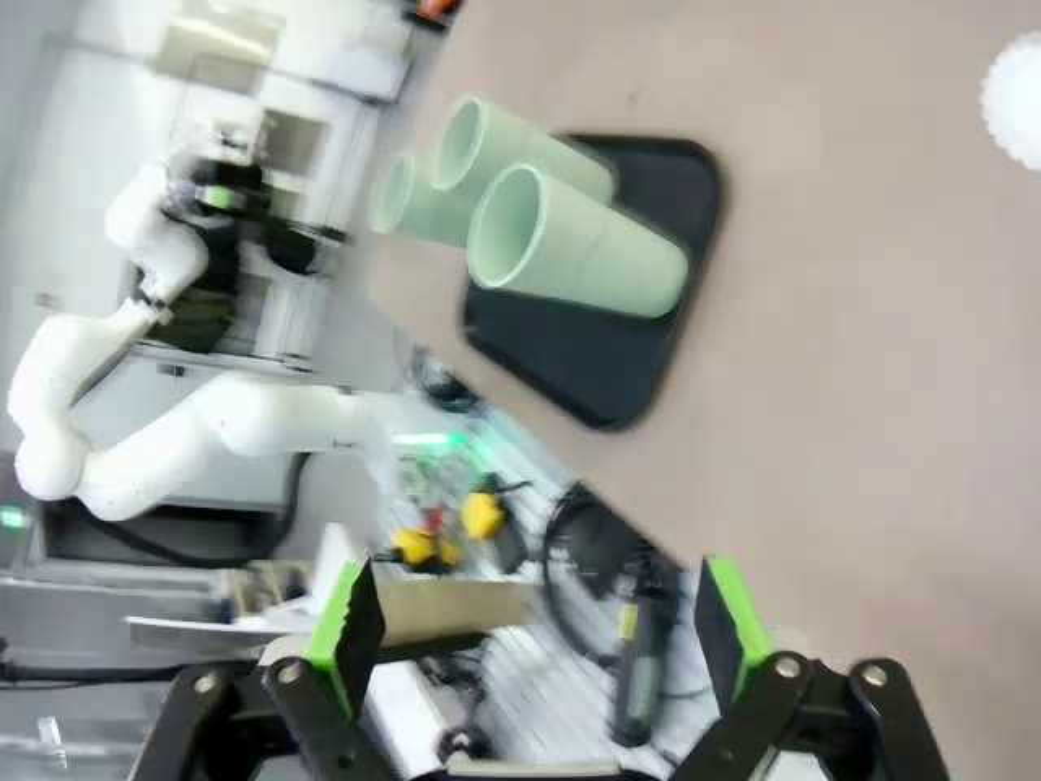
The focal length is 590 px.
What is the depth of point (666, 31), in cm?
49.2
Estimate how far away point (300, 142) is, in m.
3.646
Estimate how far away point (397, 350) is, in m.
2.943
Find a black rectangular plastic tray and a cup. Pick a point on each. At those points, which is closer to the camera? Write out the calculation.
Black rectangular plastic tray: at (597, 362), depth: about 53.4 cm
Cup: at (544, 239), depth: about 35.9 cm
Comparison: 35.9 < 53.4
Closer: cup
